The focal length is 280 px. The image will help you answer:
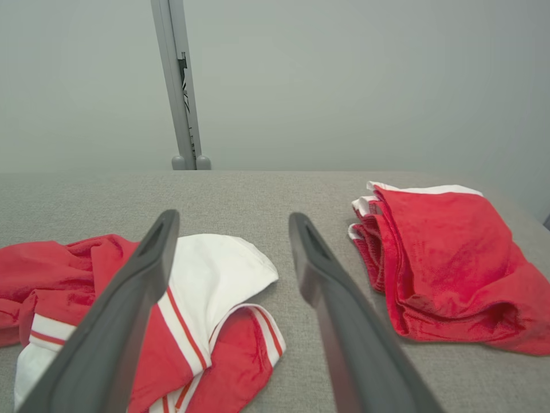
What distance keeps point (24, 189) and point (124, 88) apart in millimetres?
355

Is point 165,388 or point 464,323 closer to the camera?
point 165,388

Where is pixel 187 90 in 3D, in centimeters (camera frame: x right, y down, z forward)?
(-20.9, -27.8, 64.3)

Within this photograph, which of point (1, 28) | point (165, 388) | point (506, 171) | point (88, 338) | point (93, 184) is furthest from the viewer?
point (506, 171)

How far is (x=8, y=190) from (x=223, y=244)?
1.321 feet

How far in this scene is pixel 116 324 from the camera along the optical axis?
2.35 inches

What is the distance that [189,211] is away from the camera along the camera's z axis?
0.35m

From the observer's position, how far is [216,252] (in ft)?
0.83

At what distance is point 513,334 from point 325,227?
177 millimetres

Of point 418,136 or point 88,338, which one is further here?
point 418,136

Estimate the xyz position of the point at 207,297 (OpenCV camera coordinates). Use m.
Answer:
(-0.055, 0.073, 0.219)

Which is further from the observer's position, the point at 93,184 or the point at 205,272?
the point at 93,184

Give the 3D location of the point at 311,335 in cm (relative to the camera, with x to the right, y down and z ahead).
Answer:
(2.8, 10.3, 23.0)

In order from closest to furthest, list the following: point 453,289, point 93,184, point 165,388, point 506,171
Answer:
point 165,388, point 453,289, point 93,184, point 506,171

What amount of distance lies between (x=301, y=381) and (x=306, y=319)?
4.8 centimetres

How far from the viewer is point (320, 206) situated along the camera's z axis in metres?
0.37

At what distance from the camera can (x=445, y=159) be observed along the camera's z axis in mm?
750

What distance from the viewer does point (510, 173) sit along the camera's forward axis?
771mm

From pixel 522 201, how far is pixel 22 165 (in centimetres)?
144.8

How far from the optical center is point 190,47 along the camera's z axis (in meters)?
0.58

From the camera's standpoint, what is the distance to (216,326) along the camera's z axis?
206mm

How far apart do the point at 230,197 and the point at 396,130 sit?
1.652 ft

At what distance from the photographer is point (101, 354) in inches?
2.11
